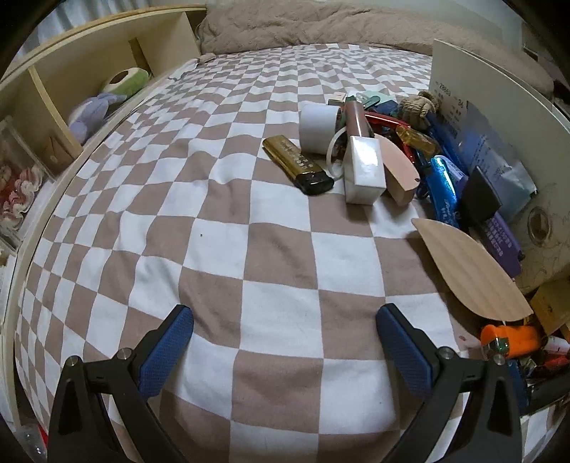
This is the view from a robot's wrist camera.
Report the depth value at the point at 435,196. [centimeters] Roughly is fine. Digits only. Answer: 12
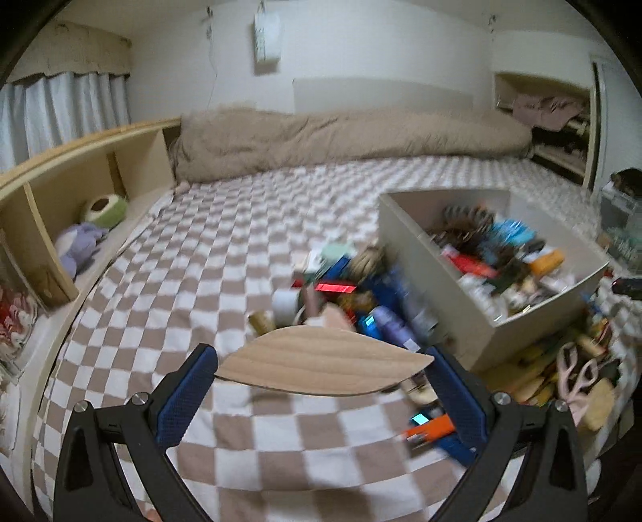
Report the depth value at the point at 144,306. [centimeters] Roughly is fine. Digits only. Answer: 32
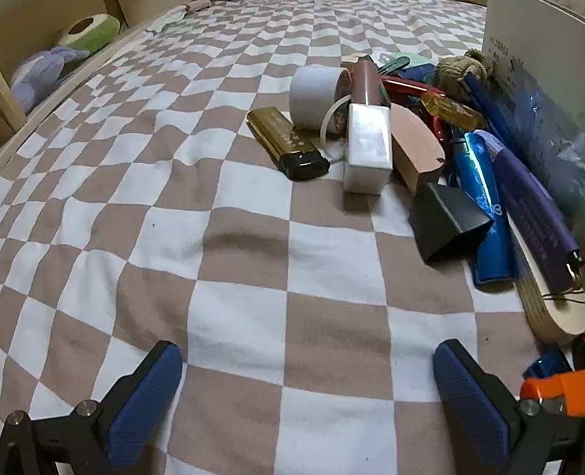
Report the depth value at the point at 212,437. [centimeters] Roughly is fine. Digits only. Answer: 8
